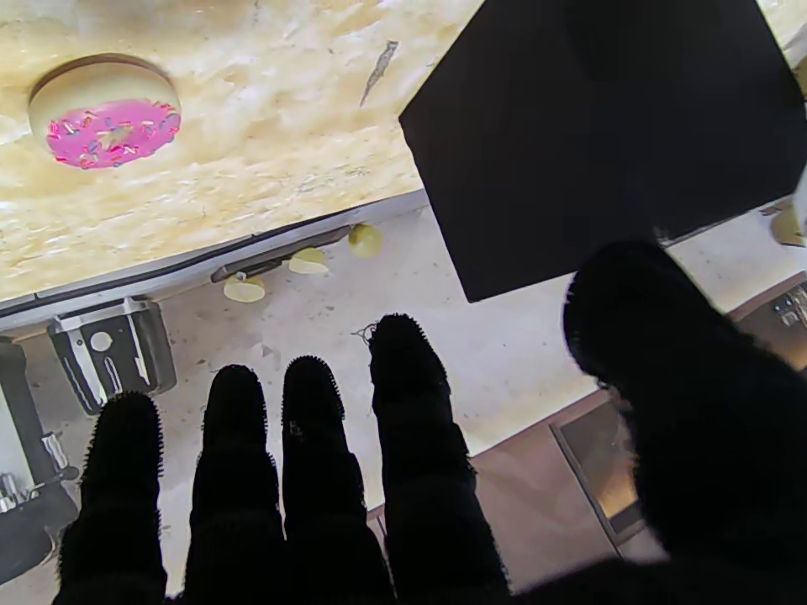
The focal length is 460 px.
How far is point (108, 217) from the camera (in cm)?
33.0
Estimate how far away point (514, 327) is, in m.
0.574
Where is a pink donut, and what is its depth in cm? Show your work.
Location: (108, 135)
Endpoints: (50, 148), (180, 118)
Apparent span = sqrt((180 - 50)**2 + (148 - 118)**2) = 133 px
Real span ~ 5.5 cm
Depth = focal length * real span / apparent span = 460 * 5.5 / 133 = 19.0 cm
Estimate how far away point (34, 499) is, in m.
0.421
